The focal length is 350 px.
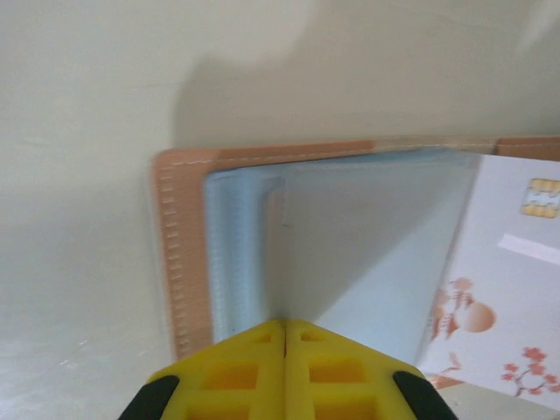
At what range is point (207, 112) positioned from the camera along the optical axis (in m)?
0.080

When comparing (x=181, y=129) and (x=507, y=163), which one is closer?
(x=181, y=129)

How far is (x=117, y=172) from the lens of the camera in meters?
0.079

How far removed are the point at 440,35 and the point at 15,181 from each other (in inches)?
4.34

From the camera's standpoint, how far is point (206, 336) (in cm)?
9.9

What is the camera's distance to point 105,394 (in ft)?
0.327

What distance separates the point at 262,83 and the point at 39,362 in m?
0.092

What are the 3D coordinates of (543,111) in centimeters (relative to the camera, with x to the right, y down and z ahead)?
(8.9, -3.3, 11.6)

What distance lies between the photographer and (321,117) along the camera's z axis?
0.090 metres

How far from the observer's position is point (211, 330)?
3.86 inches

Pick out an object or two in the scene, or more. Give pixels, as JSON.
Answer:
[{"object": "clear sleeve", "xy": [367, 237]}]

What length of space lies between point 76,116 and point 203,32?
32mm

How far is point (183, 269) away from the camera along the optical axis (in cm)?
9.0

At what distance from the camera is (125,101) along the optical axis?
0.074 meters

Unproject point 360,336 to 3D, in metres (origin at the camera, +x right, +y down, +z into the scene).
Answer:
(0.025, 0.039, 0.106)

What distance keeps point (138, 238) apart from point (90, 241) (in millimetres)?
11

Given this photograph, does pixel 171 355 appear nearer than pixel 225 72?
No
